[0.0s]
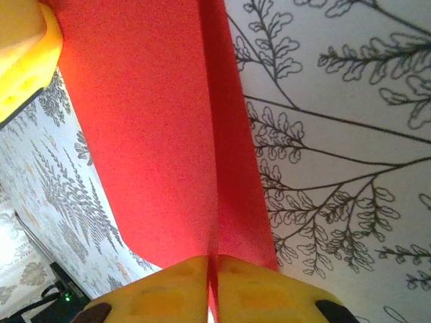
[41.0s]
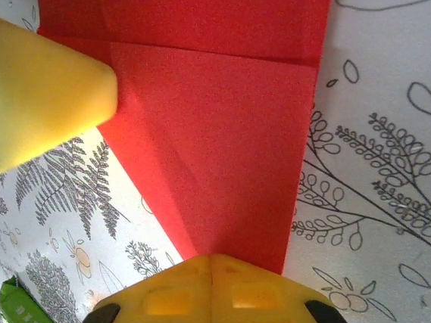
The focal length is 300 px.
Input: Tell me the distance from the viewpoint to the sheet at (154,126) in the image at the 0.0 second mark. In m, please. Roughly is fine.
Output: 0.10 meters
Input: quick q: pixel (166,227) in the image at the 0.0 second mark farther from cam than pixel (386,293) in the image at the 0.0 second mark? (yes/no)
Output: yes
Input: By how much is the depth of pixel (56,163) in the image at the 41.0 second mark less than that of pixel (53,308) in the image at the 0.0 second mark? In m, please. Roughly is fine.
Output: 0.28 meters
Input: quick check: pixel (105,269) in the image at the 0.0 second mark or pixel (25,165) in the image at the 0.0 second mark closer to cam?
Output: pixel (105,269) in the image at the 0.0 second mark
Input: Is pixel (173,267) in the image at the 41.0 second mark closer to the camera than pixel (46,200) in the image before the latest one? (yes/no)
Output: yes
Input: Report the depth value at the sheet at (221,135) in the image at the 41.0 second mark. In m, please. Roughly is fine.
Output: 0.08 meters
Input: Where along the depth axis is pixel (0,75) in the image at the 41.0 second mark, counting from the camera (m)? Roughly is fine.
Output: 0.06 meters
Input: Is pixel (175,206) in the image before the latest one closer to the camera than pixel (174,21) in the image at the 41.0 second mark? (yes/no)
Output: no
